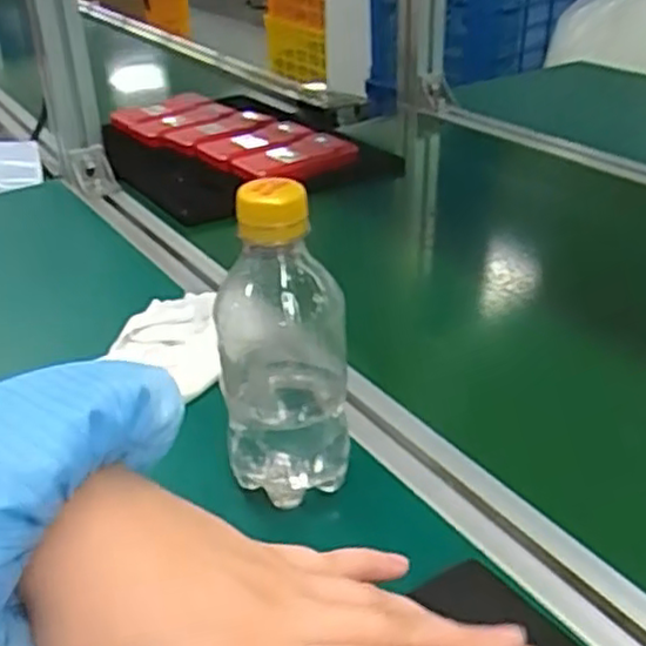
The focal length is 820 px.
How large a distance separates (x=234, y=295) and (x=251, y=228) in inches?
1.54

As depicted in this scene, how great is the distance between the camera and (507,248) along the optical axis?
3.816 ft

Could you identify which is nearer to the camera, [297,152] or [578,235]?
[297,152]

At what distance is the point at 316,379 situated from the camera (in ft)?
1.39

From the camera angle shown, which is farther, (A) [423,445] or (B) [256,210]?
(A) [423,445]

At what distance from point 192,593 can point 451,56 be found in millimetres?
2601

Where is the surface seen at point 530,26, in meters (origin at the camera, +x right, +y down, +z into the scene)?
(0.676, -0.969, 2.743)

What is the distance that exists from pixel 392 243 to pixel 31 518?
105.4 centimetres

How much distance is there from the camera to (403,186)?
1.15 m

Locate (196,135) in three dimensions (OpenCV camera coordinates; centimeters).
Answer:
(-14.7, -21.8, 95.4)

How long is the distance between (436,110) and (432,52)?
0.274 feet

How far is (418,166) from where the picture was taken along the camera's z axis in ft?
3.71

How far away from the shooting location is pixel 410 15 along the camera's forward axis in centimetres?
107.1

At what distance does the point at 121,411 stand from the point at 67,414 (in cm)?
1.8

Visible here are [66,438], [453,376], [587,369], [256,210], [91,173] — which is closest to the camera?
[66,438]

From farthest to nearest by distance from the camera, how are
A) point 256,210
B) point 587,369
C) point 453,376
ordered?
point 453,376
point 587,369
point 256,210

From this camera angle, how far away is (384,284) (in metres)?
1.30

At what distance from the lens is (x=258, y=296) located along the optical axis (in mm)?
387

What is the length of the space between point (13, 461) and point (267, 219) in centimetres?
16.2

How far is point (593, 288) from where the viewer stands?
38.82 inches

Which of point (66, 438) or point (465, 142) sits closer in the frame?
point (66, 438)

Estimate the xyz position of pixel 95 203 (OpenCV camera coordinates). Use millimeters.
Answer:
(-232, -122, 829)

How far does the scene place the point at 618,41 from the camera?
1.68 metres
